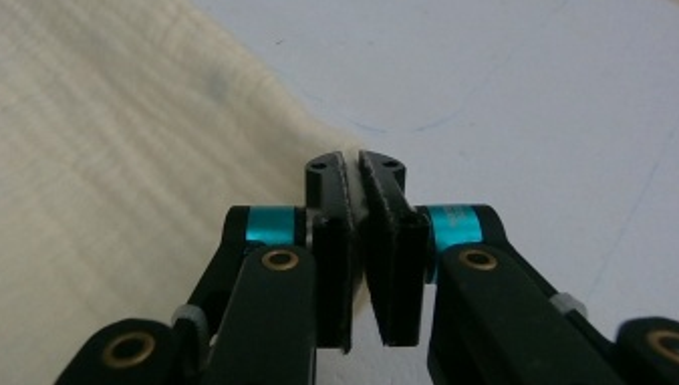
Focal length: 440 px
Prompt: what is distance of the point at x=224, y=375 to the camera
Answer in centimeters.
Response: 4.8

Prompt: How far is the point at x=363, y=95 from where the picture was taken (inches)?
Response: 7.0

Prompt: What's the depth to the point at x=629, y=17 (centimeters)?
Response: 23.6

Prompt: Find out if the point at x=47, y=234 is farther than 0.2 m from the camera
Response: No

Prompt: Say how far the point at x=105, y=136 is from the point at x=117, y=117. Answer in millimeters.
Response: 8

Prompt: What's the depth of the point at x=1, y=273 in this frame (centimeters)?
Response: 11.8

